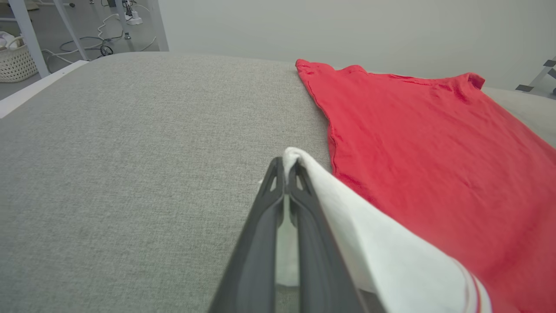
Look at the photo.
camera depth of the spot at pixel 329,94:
29.3 cm
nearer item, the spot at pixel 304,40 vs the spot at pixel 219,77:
the spot at pixel 219,77
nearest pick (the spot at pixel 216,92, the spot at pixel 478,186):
the spot at pixel 478,186
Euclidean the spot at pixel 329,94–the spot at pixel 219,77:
15.9 cm
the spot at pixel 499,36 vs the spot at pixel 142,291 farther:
the spot at pixel 499,36
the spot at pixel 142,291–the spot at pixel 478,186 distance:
30.0 cm
